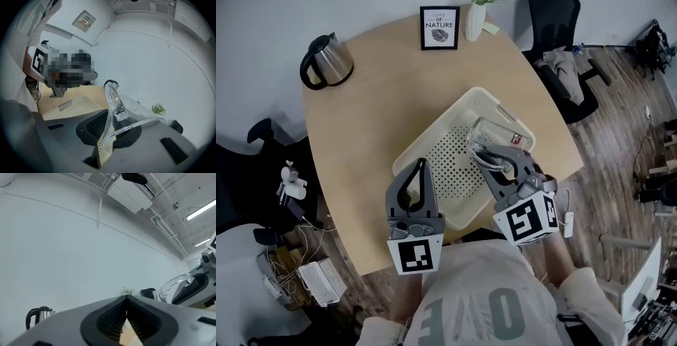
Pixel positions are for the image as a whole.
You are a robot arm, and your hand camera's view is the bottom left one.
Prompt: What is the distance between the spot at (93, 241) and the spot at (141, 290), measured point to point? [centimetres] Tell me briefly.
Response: Roughly 98.9cm.

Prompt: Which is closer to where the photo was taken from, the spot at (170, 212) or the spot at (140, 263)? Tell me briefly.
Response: It's the spot at (140, 263).

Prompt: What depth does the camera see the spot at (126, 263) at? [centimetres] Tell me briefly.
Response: Estimated at 117.2cm.

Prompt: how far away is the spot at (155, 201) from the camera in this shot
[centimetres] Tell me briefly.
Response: Its depth is about 191.1cm.

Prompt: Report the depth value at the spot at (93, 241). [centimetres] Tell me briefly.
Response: About 101.1cm from the camera.

